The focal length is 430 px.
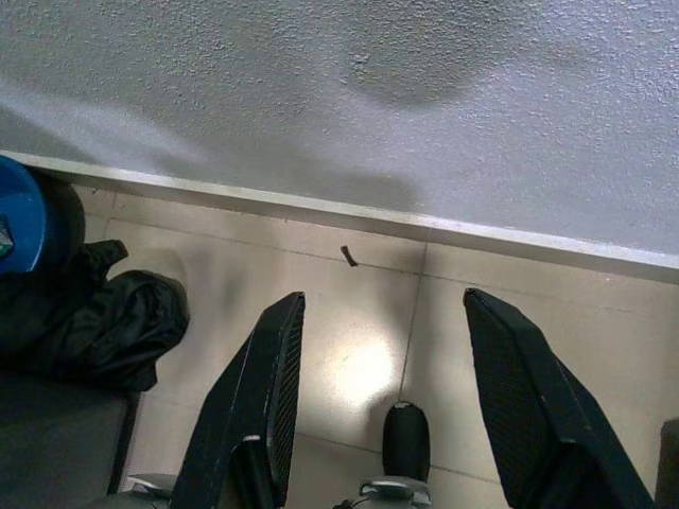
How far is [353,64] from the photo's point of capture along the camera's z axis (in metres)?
0.290

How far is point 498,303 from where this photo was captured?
10.1 centimetres

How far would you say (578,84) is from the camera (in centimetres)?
26.5

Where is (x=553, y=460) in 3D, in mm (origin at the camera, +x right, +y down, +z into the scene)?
(35, 34, 69)

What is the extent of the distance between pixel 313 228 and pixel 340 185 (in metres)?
0.207

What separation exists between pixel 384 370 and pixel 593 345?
12.84 inches

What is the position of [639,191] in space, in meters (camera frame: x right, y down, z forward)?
(0.279, -0.052, 0.396)

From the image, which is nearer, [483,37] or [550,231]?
[483,37]

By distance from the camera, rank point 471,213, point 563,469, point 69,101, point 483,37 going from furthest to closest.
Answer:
point 471,213 → point 69,101 → point 483,37 → point 563,469

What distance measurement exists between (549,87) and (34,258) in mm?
759

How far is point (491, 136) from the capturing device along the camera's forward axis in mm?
350

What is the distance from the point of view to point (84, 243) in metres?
0.768

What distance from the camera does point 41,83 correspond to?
423 millimetres

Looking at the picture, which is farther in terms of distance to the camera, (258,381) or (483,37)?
(483,37)

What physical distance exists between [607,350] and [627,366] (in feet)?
0.117

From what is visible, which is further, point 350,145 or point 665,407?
point 665,407

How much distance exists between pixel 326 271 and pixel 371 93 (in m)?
0.439

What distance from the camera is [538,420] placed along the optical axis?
72 mm

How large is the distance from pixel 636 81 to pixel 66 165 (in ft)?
2.560

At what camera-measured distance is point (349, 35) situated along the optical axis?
0.859 feet

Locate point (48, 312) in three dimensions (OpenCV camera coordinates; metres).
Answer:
(-0.442, 0.098, 0.656)

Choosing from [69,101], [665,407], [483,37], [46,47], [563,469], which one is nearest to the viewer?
[563,469]

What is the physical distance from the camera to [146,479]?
41.3 cm
